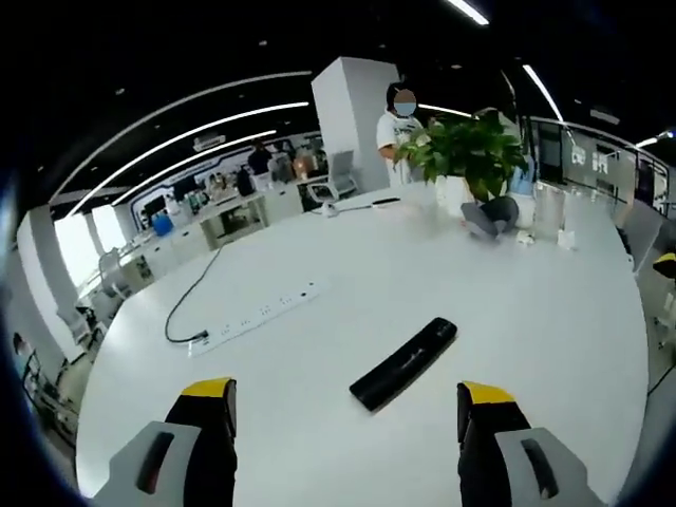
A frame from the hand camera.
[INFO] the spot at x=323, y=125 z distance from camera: 302.1 centimetres
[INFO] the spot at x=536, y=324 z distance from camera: 22.6 centimetres
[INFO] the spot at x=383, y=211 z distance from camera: 75.6 centimetres
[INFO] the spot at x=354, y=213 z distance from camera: 79.9 centimetres
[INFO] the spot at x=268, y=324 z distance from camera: 34.9 centimetres
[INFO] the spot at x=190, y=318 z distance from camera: 40.2 centimetres
